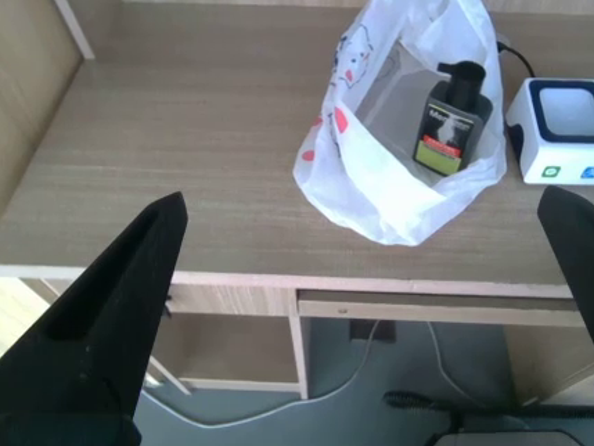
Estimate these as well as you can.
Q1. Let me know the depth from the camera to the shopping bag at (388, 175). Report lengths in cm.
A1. 40.4

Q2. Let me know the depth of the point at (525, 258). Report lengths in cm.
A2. 45.1

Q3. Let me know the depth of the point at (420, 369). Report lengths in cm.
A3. 106.6

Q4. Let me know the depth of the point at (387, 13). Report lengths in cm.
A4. 47.2

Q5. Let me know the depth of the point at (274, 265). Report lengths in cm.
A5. 45.2

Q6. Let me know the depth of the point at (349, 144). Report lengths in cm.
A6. 42.6

